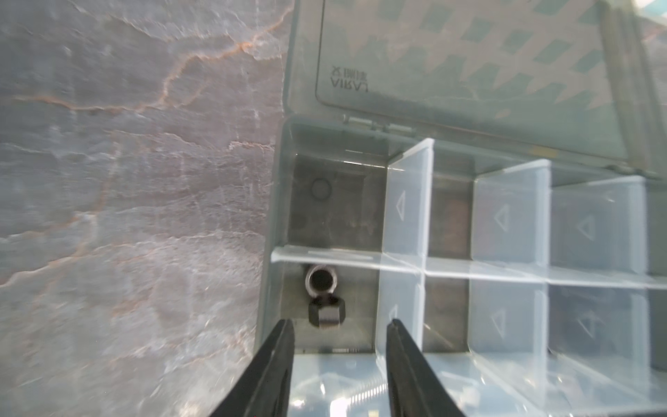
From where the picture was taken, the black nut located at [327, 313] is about 13.8 centimeters away.
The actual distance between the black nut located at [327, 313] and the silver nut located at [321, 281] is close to 2.0 centimeters.
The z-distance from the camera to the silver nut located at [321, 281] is 15.1 centimeters.
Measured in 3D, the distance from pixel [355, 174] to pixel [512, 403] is 14.9 centimeters.
